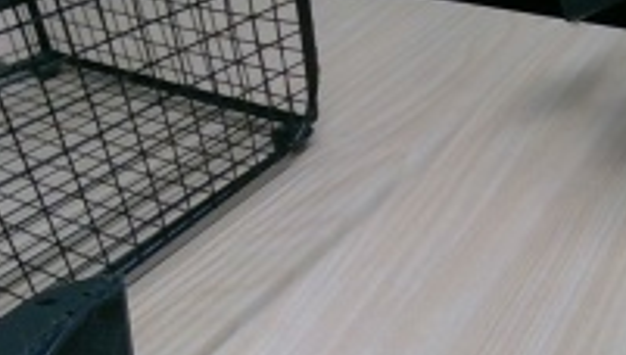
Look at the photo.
Depth order question: does pixel column 465, row 70 come after pixel column 375, row 32 going away from the camera?
[1] Yes
[2] No

2

Estimate the camera's range to pixel column 484, row 104.
[1] 35.4 centimetres
[2] 58.1 centimetres

1

If you stretched a string from pixel column 474, row 322 straight to pixel column 375, row 32, how long would it be?
[1] 17.5 centimetres
[2] 28.0 centimetres

2

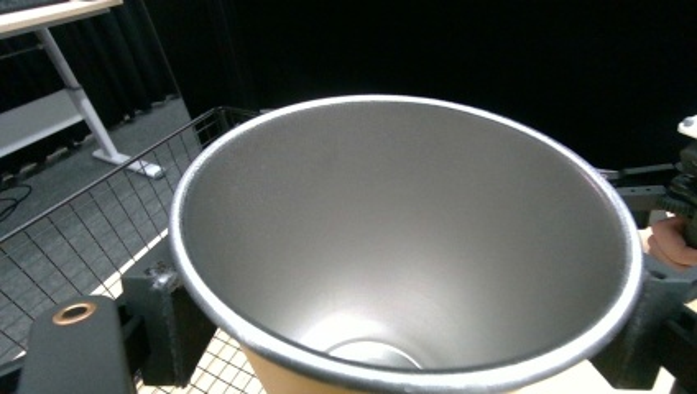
Depth order question: does pixel column 50, row 22 come after pixel column 418, row 105 going away from the camera?
[1] No
[2] Yes

2

Estimate the camera's range to pixel column 122, row 76.
[1] 62.2 centimetres
[2] 210.0 centimetres
[3] 114.3 centimetres

2

If you stretched a string from pixel column 209, row 376 straight to pixel column 92, row 164, how long would it be?
[1] 813.7 centimetres
[2] 408.4 centimetres
[3] 205.0 centimetres
[4] 102.9 centimetres

3

